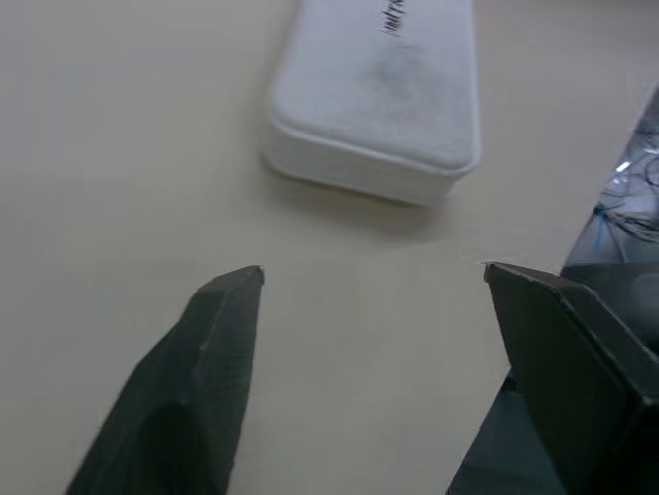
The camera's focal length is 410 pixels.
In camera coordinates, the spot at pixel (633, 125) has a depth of 24.8 centimeters.
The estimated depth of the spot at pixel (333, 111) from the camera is 15.0 centimeters.
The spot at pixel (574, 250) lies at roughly 19.4 centimeters from the camera.
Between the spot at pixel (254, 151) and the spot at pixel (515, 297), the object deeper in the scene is the spot at pixel (254, 151).
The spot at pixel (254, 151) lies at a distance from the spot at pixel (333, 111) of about 4.0 centimeters.
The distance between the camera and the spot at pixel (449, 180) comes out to 15.5 centimeters.
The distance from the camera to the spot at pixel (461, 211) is 17.7 centimeters.
